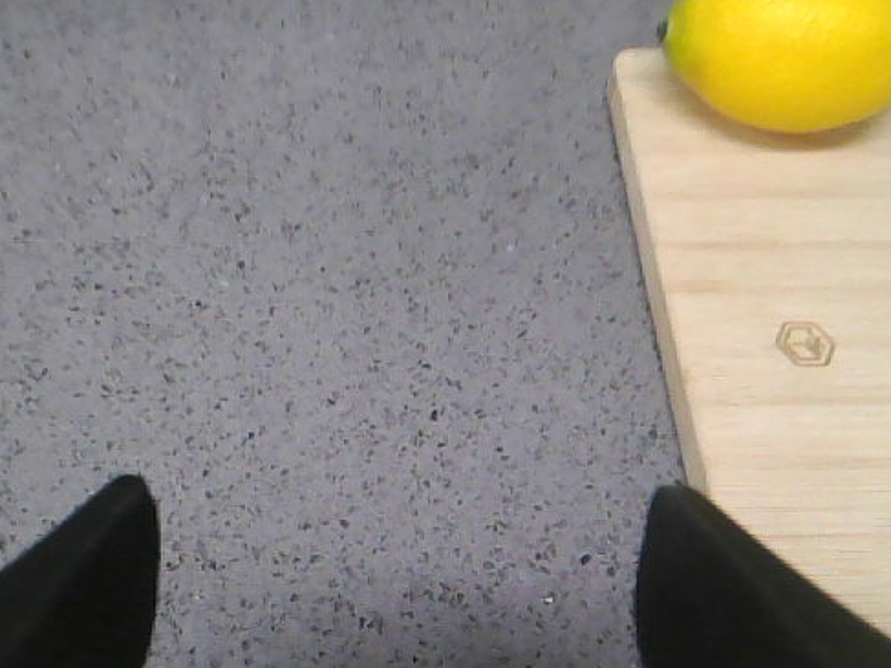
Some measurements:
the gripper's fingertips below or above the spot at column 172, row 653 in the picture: above
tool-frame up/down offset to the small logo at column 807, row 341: down 4.3 centimeters
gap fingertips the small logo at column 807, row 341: 20.8 centimeters
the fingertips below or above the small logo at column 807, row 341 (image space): below
